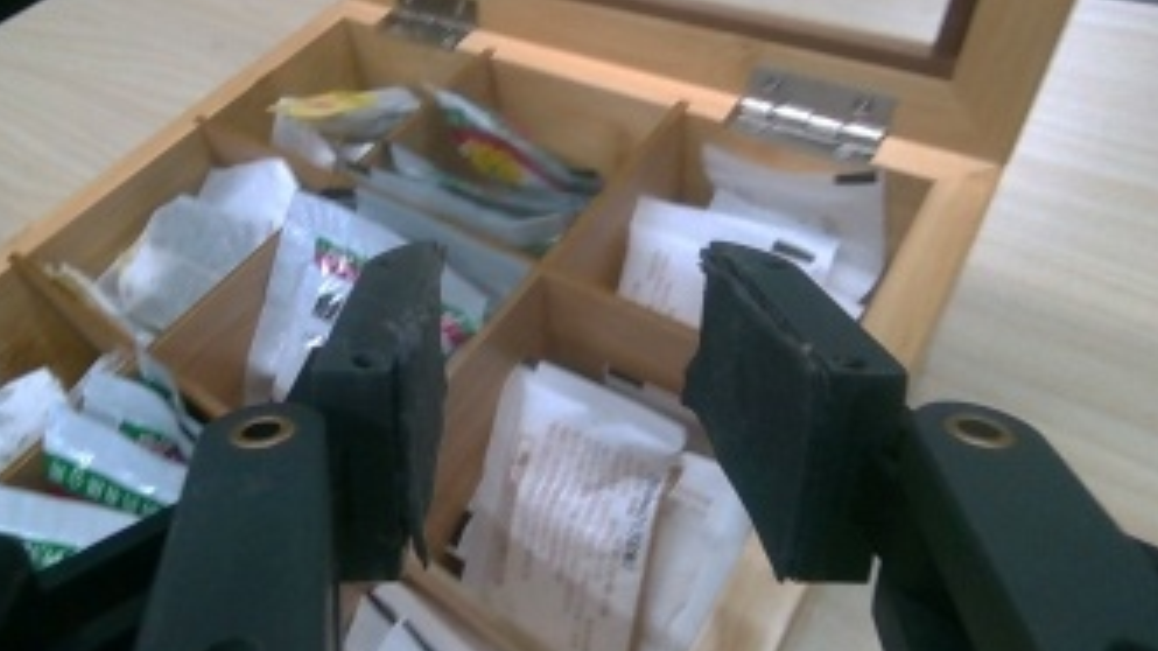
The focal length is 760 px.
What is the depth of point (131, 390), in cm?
17.1
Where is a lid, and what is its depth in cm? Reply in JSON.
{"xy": [701, 8], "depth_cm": 21.7}
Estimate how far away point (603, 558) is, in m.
0.16
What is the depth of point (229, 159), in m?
0.25
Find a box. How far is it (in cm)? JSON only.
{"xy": [634, 68], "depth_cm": 23.1}
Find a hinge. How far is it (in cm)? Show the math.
Pixel: (799, 110)
Edges: (747, 94), (882, 133)
Size in the image = √((882 − 747)² + (133 − 94)²) = 141 px
Physical size ≈ 3.6 cm
Distance from the camera = focal length × physical size / size in the image = 760 × 3.6 / 141 = 19.4 cm
